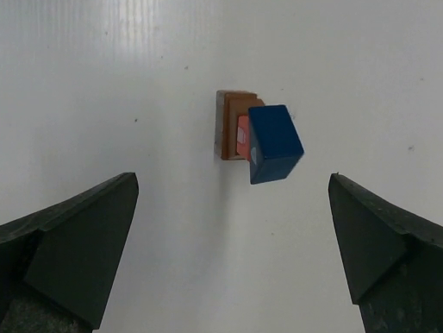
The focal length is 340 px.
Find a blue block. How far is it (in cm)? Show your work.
Location: (273, 143)
Edges: (274, 105), (278, 180)
Span in the image = sqrt((278 - 274)**2 + (180 - 105)**2) = 75 px
True span ~ 5.3 cm
Distance from the camera = focal length * true span / span in the image = 340 * 5.3 / 75 = 24.0 cm
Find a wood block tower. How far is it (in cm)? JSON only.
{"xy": [246, 130], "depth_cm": 24.9}
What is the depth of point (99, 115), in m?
0.285
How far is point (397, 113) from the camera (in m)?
0.384
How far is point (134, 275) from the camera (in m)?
0.325
